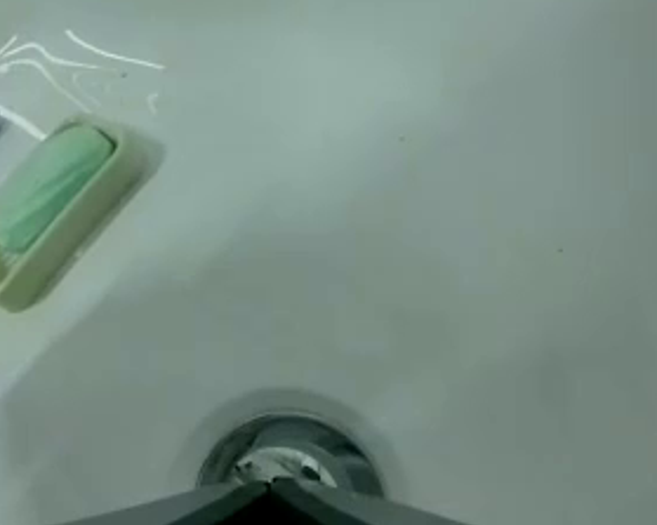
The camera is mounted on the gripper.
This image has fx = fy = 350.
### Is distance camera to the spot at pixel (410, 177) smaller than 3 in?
No

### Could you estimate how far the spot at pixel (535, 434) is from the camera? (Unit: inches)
~4.8 in

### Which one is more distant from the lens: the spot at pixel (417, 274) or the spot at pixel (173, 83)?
The spot at pixel (173, 83)

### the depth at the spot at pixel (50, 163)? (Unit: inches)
~6.4 in

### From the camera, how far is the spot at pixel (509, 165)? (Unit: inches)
~6.3 in

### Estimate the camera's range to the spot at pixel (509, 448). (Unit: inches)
~4.8 in

